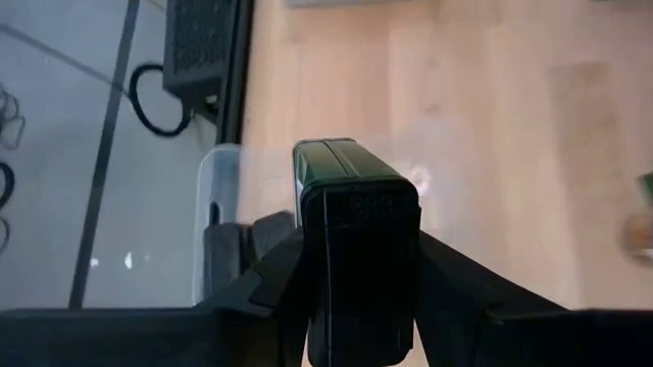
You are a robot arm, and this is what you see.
1. Quick one: depth of point (330, 210), in inches? Reply in plain English.
3.1 inches or so.
2. Point (314, 113) or point (114, 292), which one's closer? Reply in plain English.
Point (314, 113) is closer.
3. If I'm looking through this camera, how far away is point (149, 341), in inches? Reply in plain English.
Looks like 1.4 inches.
4. Estimate the distance that separates point (330, 210) and point (529, 286). (Unit: inches) Reply in plain English.
approx 9.8 inches
5. distance from camera to point (529, 286), in inches? Reply in plain English.
It's roughly 10.2 inches from the lens.
